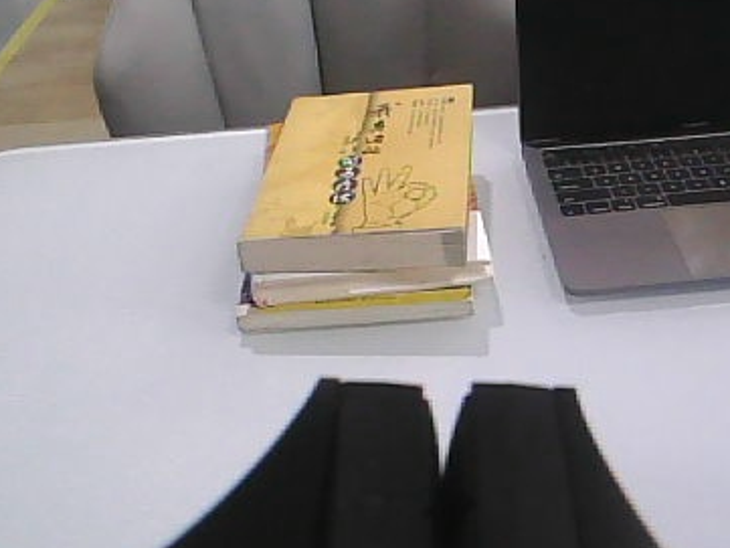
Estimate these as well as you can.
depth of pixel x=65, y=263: 74.2 centimetres
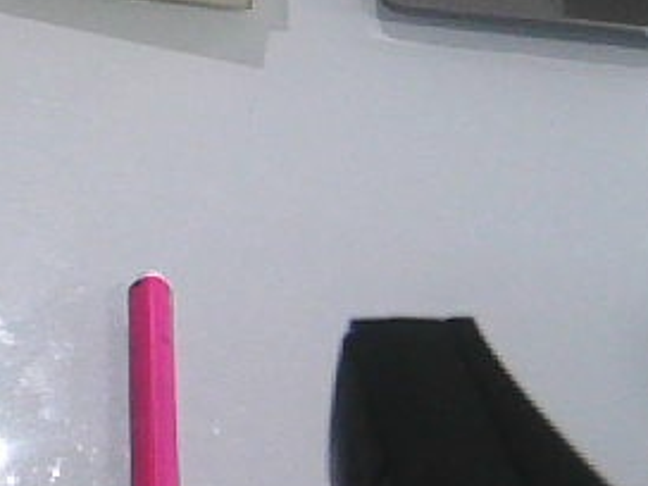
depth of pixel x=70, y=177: 45.5 centimetres
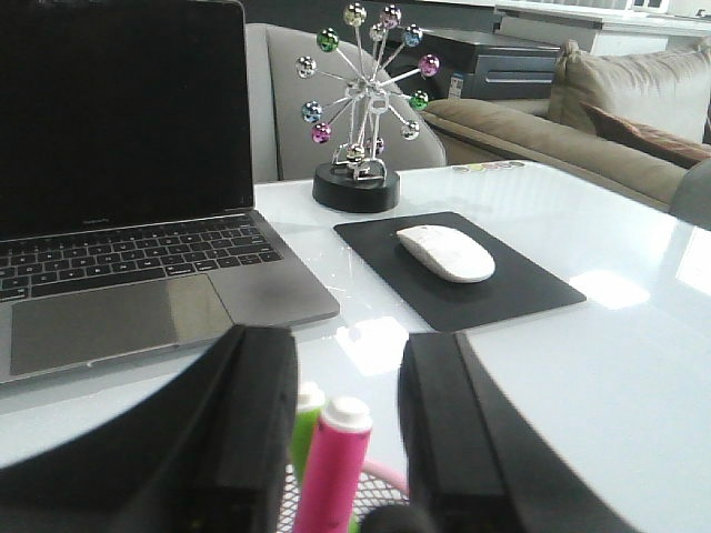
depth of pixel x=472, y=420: 8.4 centimetres
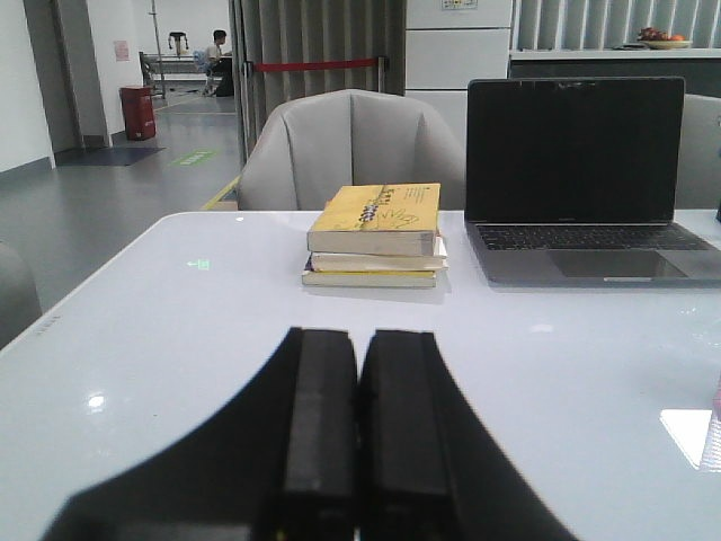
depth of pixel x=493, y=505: 7.0 centimetres
